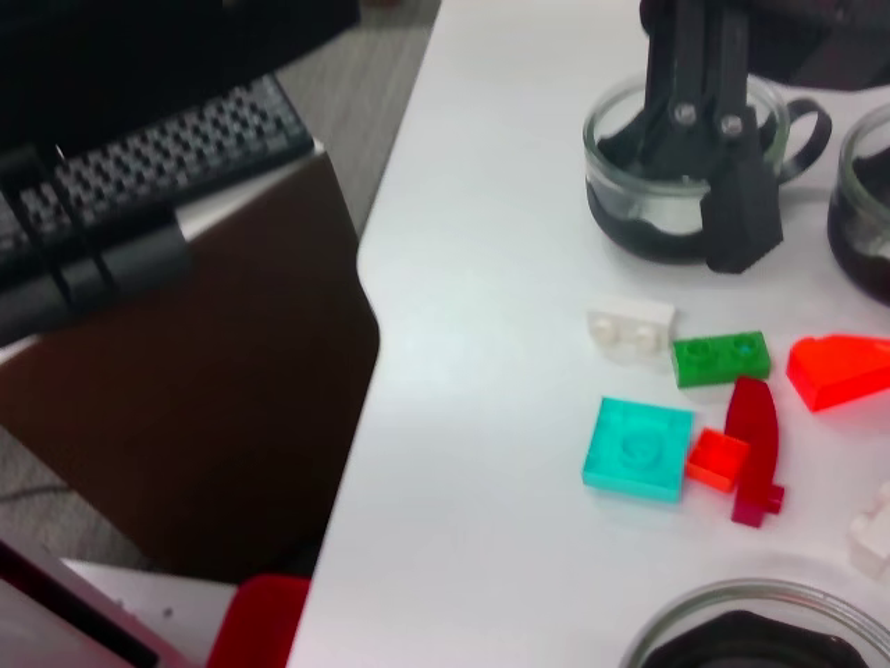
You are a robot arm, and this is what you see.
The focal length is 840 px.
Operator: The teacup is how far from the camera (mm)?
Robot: 308 mm.
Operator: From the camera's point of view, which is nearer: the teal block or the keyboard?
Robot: The teal block.
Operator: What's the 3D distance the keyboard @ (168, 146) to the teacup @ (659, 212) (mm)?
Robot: 561 mm.
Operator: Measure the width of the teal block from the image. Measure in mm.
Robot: 31 mm.
